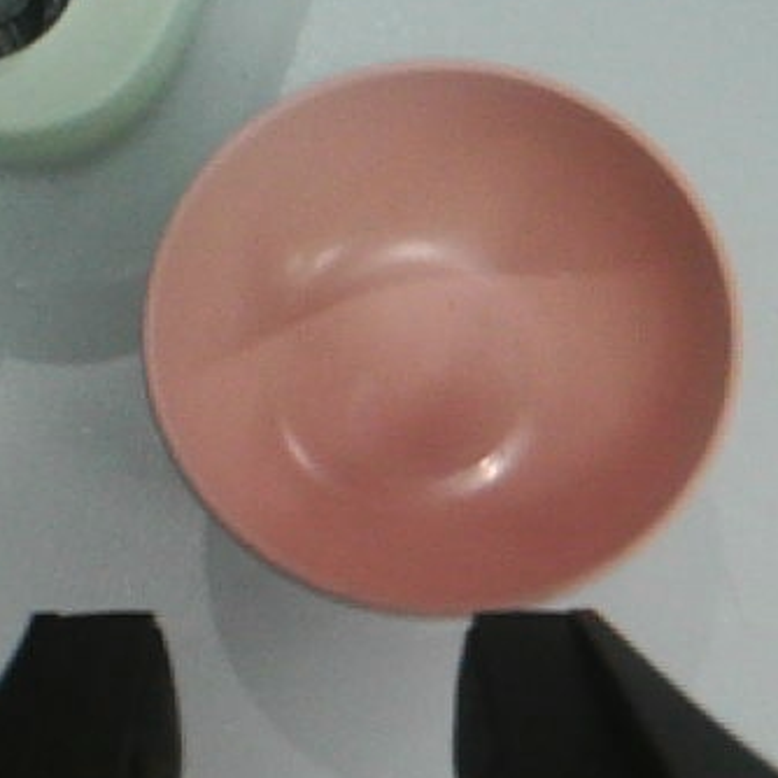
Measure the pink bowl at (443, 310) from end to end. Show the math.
True size ≈ 13.0 cm
Endpoints: (237, 135), (639, 536)
Size in pixels = sqrt((639 - 237)^2 + (536 - 135)^2) = 568 px
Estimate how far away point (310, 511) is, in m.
0.280
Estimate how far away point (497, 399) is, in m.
0.297
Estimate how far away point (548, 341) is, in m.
0.301
